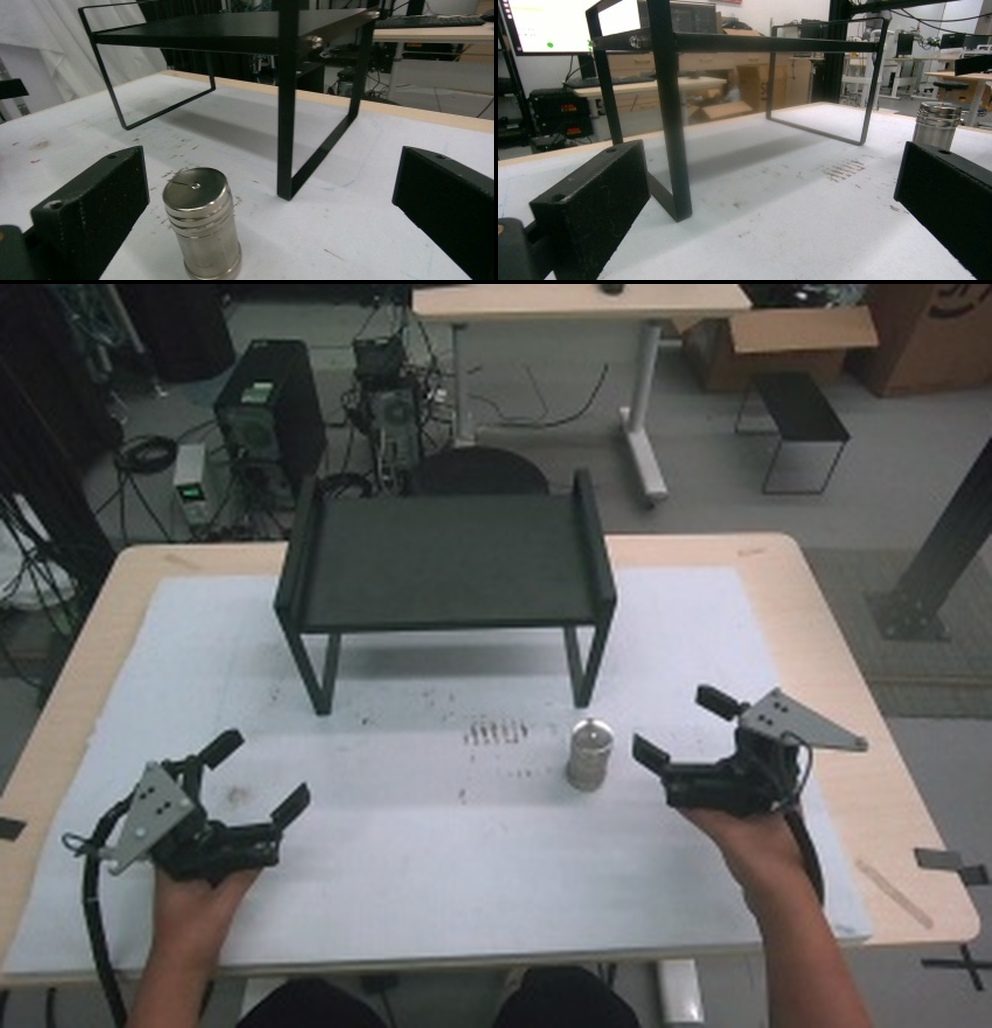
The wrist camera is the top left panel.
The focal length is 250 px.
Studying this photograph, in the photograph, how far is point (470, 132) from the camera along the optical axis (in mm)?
317

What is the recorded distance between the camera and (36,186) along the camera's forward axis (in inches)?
11.90

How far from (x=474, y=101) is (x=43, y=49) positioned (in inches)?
113.48

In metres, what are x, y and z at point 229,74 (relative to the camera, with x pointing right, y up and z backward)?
(-0.139, 0.543, -2.111)

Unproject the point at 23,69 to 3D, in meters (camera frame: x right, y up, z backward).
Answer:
(-1.329, 0.417, -1.500)

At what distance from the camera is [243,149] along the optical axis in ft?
1.088

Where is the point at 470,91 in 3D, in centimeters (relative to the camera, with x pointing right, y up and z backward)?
(125.3, 26.8, -141.1)

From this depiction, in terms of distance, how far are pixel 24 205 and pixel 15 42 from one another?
165.9cm

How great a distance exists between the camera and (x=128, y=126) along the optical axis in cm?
41.7

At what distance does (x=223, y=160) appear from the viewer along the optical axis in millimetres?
315

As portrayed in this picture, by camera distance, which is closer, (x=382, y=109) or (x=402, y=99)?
(x=382, y=109)

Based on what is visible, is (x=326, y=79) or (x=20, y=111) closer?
(x=20, y=111)

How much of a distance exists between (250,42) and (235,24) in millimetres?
94

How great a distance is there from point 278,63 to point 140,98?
0.447 meters

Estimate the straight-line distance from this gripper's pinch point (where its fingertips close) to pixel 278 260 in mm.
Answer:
118

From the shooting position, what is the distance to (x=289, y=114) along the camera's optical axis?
0.643 ft

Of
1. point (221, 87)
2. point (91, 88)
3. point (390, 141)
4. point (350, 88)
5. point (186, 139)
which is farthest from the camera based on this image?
point (91, 88)

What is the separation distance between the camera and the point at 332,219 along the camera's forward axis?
0.220 m

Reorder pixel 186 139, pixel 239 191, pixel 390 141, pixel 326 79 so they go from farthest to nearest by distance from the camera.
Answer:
pixel 326 79, pixel 186 139, pixel 390 141, pixel 239 191

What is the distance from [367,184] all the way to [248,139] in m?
0.161

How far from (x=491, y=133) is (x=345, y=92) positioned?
1.324 metres

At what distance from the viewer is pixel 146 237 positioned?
0.727ft

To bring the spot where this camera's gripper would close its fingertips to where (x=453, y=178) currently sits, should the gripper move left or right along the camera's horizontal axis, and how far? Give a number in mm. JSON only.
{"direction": "right", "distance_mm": 38}

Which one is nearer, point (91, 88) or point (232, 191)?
point (232, 191)

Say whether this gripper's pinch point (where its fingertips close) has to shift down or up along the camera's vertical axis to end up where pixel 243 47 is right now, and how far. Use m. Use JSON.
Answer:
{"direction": "up", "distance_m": 0.079}

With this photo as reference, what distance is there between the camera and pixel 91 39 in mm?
351

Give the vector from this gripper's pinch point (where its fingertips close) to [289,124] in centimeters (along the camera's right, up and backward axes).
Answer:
(2.5, 1.8, -8.8)
